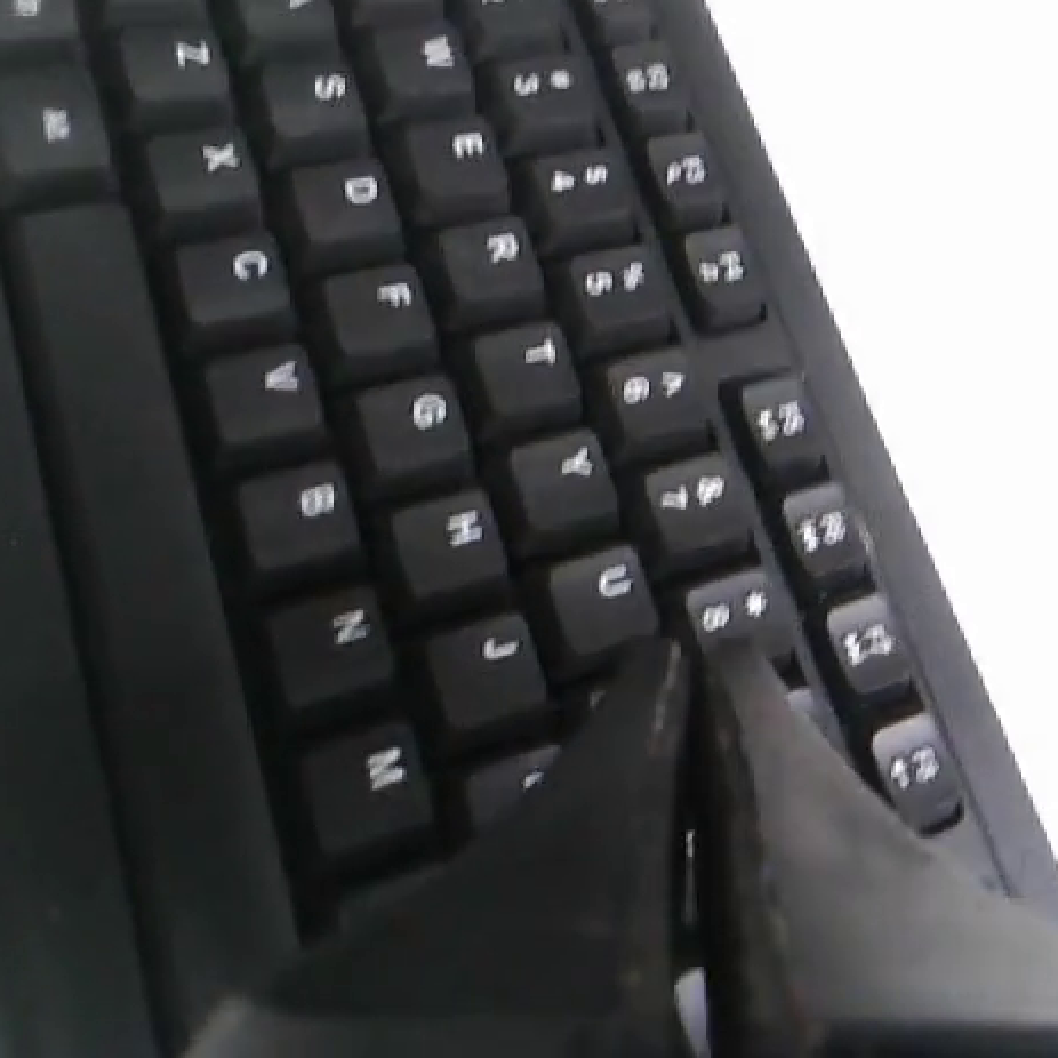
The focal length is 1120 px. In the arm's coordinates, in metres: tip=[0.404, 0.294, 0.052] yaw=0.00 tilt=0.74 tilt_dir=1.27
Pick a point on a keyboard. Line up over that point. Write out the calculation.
Keyboard: pixel (398, 362)
Going straight down, the gripper lands at: (603, 802)
Offset right in the picture ~ -0.034 m
Offset up in the picture ~ 0.064 m
Picture right, in the arm's axes = (cos(yaw), sin(yaw)) = (cos(0.00), sin(0.00)) = (1.000, 0.000)
Picture up, in the arm's axes = (-sin(yaw), cos(yaw)) = (0.000, 1.000)
Move = offset right * picture right + offset up * picture up = -0.034 * (1.000, 0.000) + 0.064 * (0.000, 1.000) = (-0.034, 0.064) m
New position = tip + move = (0.404, 0.294) + (-0.034, 0.064) = (0.370, 0.358) m
Distance to move = sqrt((-0.034)**2 + 0.064**2) = 0.072 m
Already lined up (within 0.02 m)? 0.072 >= 0.02, so no
